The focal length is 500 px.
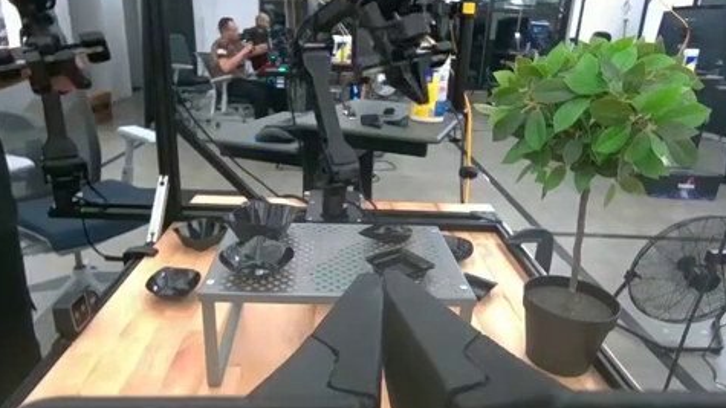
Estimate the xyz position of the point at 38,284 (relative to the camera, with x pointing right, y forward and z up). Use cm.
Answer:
(-145.8, 213.6, -36.5)

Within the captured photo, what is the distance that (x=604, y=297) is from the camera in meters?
0.676

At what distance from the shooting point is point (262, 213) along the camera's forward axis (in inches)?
27.67

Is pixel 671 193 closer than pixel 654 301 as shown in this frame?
No

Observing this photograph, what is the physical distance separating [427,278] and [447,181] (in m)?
3.200

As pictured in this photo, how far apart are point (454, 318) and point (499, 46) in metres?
5.570

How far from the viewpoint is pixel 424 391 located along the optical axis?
7.3 centimetres

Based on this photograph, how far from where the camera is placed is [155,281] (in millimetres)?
781

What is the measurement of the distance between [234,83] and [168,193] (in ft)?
10.870

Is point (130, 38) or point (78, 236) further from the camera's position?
point (130, 38)

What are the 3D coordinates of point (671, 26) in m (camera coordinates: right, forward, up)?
(2.631, 4.373, 1.513)

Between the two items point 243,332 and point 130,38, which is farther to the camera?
point 130,38

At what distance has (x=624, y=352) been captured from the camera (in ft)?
6.996

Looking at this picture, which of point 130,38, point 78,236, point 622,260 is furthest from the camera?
point 130,38

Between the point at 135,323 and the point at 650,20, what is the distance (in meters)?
5.454

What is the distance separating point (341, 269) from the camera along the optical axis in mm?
614

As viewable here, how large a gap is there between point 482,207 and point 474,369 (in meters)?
1.206

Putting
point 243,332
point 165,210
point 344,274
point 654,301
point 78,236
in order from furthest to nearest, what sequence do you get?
point 654,301
point 78,236
point 165,210
point 243,332
point 344,274

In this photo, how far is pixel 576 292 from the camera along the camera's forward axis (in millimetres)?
689

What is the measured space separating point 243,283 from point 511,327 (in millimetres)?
422

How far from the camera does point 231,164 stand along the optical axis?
1.076 meters

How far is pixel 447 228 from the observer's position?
3.676 feet

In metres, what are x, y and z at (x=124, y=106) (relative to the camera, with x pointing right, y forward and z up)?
(-3.020, 6.114, 1.237)
